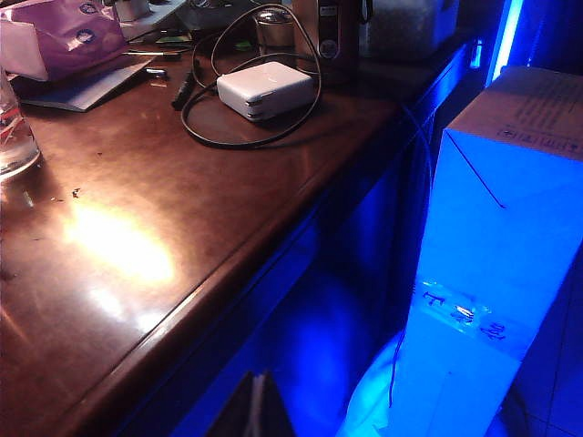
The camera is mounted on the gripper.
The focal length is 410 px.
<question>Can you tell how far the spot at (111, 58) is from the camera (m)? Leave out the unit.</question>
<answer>0.543</answer>
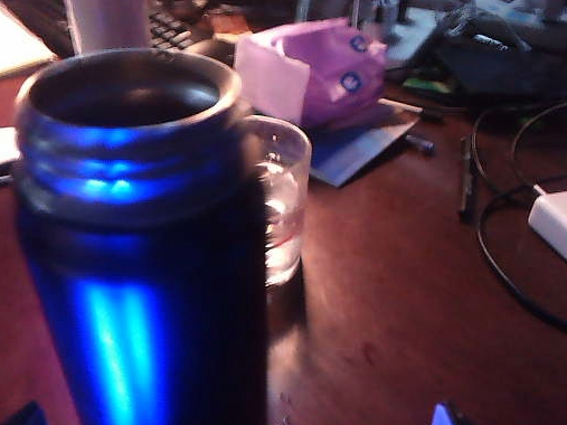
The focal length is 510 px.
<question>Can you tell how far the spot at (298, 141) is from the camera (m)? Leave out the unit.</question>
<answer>0.318</answer>
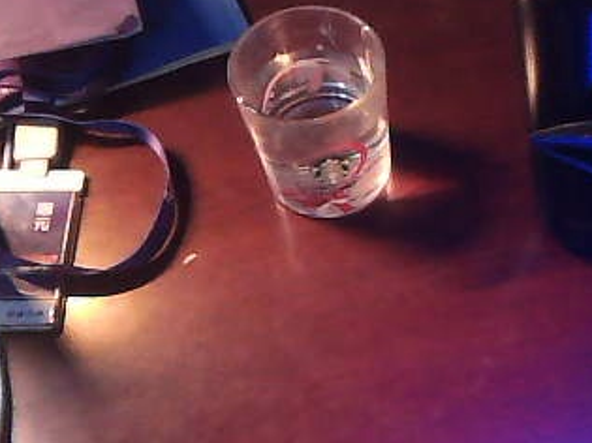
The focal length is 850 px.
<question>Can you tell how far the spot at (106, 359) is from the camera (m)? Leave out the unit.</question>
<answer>0.473</answer>
